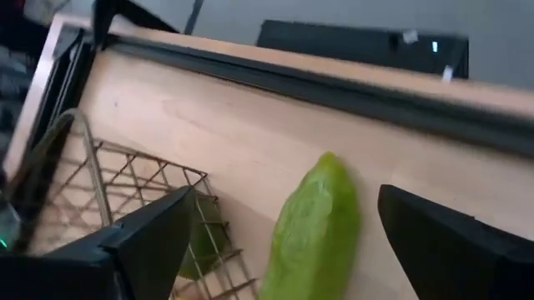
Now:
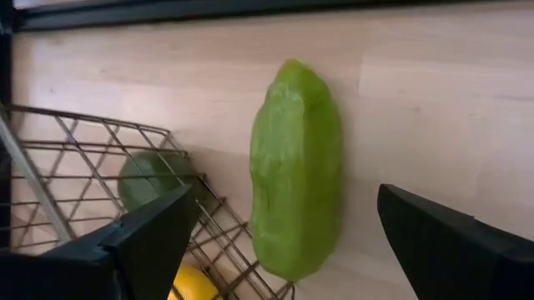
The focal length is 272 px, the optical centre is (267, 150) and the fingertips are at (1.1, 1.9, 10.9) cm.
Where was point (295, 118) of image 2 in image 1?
[322, 214]
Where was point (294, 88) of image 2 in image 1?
[326, 185]
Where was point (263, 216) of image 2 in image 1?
[272, 288]
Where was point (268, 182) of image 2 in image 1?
[285, 260]
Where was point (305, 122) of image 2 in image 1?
[330, 221]
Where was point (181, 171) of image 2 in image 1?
[210, 218]
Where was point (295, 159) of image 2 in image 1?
[314, 250]
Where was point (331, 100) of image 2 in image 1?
[356, 206]
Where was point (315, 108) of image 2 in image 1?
[341, 211]
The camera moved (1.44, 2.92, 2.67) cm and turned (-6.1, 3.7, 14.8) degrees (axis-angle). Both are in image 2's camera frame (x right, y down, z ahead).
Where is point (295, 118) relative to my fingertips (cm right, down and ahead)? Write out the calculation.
Match in image 1: (322, 214)
Lens distortion: small
Without the rotation = (322, 214) rotated by (6.1, -3.7, -14.8) degrees = (314, 170)
Parallax in y = 170 - 118 = 52 px
Pixels from centre = 170 - 150 = 20 px
Depth = (focal length * move down - pixels from centre * move ahead) / parallax = (272 * 2.92 - 20 * 2.67) / 52 = (794.24 - 53.4) / 52 = 740.84 / 52 = 14.2 cm
Right of the camera = (x - centre x) * depth / focal length = (295 - 267) * 14.2 / 272 = 1.5 cm
Down from the camera = (y - centre y) * depth / focal length = (118 - 150) * 14.2 / 272 = -1.7 cm
Offset = (right, down, depth) - fingertips = (1.5, -1.7, 14.2) - (1.1, 1.9, 10.9) = (0.4, -3.6, 3.3) cm
Between the fingers? no
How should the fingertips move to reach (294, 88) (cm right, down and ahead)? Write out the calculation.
Match in image 1: (326, 185)
Lens distortion: small
Without the rotation = (326, 185) rotated by (6.1, -3.7, -14.8) degrees = (311, 142)
Parallax in y = 142 - 88 = 54 px
Pixels from centre = 142 - 150 = -8 px
Depth = (focal length * move down - pixels from centre * move ahead) / parallax = (272 * 2.92 - (-8) * 2.67) / 54 = (794.24 - (-21.36)) / 54 = 815.6 / 54 = 15.1 cm
Right of the camera = (x - centre x) * depth / focal length = (294 - 267) * 15.1 / 272 = 1.5 cm
Down from the camera = (y - centre y) * depth / focal length = (88 - 150) * 15.1 / 272 = -3.4 cm
Offset = (right, down, depth) - fingertips = (1.5, -3.4, 15.1) - (1.1, 1.9, 10.9) = (0.4, -5.3, 4.2) cm
Between the fingers? no
